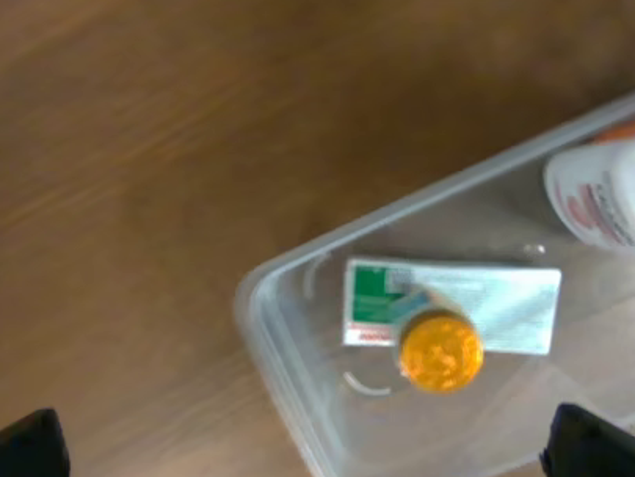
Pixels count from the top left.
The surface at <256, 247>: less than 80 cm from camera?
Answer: yes
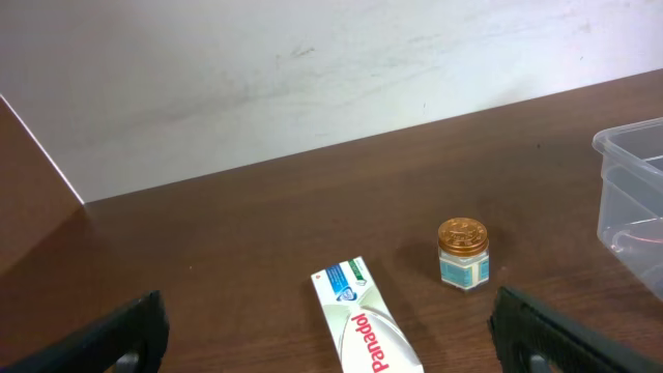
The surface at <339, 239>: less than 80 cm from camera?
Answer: yes
